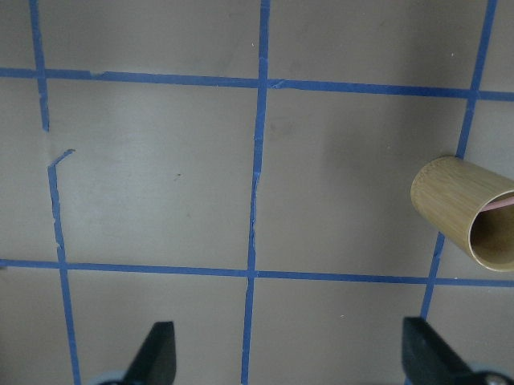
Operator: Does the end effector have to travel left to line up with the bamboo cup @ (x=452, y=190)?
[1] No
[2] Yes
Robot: [1] No
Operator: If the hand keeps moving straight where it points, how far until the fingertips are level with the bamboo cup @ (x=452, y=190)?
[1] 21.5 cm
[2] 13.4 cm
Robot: [1] 21.5 cm
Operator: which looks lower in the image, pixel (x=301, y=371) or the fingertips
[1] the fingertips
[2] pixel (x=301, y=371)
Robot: [2] pixel (x=301, y=371)
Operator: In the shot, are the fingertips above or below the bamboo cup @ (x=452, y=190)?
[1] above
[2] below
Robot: [2] below
